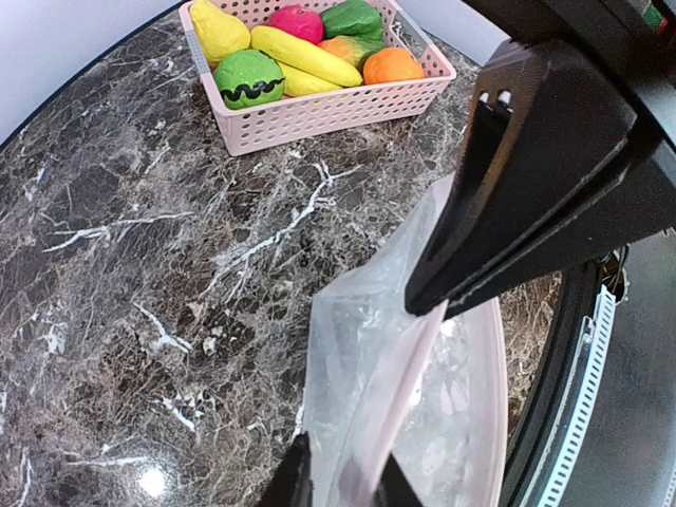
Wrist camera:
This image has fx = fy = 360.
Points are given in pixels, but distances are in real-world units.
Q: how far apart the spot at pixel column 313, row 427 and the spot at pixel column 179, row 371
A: 130 millimetres
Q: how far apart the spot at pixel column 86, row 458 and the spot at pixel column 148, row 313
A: 156 millimetres
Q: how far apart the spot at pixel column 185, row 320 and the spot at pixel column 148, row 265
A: 65 millimetres
